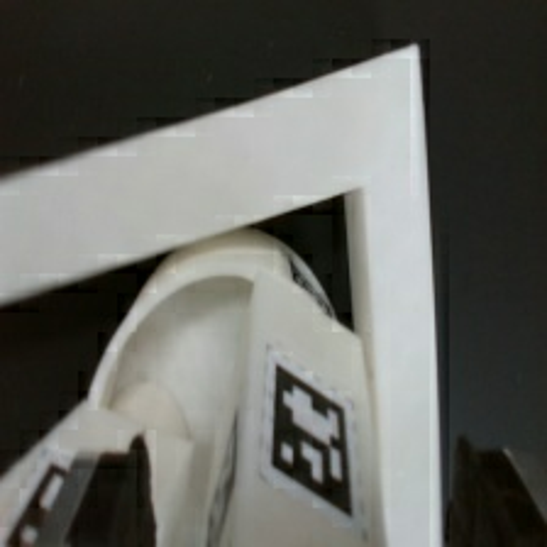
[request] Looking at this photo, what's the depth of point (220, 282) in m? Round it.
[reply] 0.14
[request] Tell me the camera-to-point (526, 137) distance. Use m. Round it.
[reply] 0.15
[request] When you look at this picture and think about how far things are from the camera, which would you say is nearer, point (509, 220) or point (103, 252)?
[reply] point (103, 252)
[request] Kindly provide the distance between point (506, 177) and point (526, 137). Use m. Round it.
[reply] 0.01
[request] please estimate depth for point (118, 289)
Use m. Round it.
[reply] 0.15
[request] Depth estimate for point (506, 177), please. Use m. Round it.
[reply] 0.15
